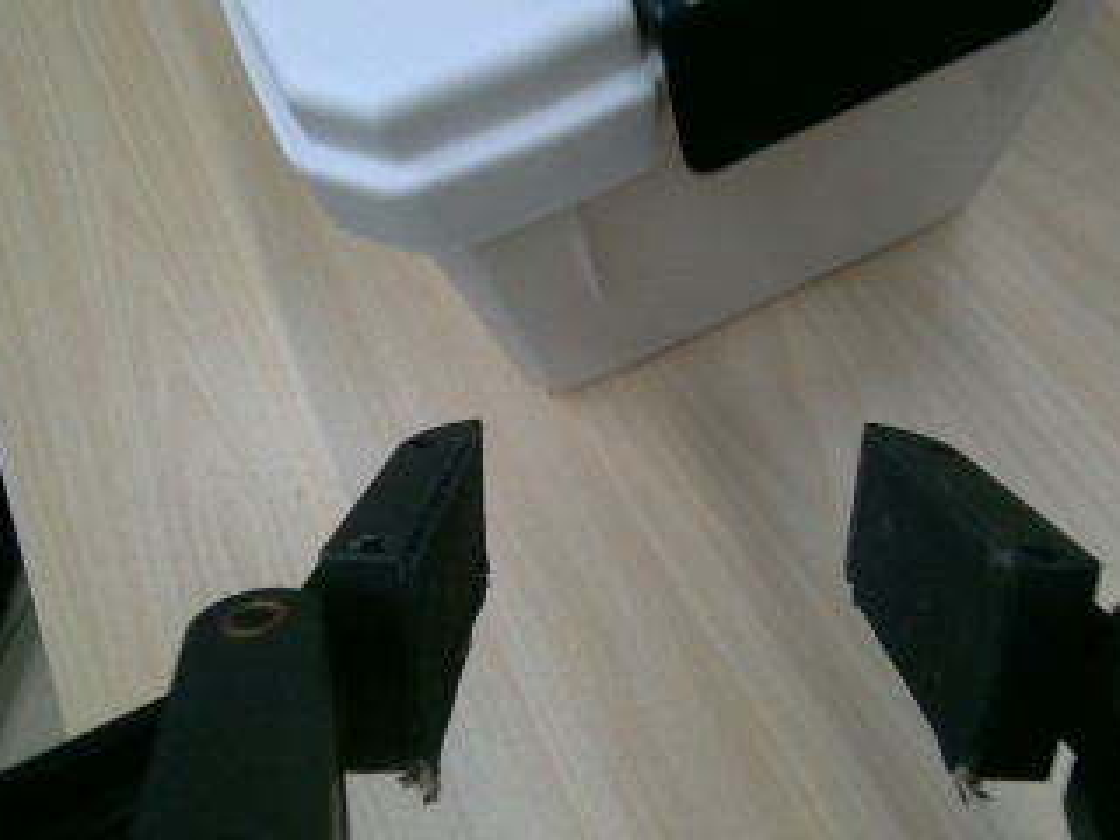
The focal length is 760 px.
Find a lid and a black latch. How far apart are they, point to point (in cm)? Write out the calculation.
Lid: pixel (463, 113), depth ≈ 10.8 cm
Black latch: pixel (771, 61), depth ≈ 11.2 cm
Gap in the image plane ≈ 4.6 cm
Depth gap = 11.2 − 10.8 = 0.4 cm
Total distance = √(gap in the image plane² + depth gap²) = √(4.6² + 0.4²) = 4.6 cm
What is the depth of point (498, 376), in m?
0.25
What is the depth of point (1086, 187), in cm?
24.3
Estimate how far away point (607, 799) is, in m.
0.21
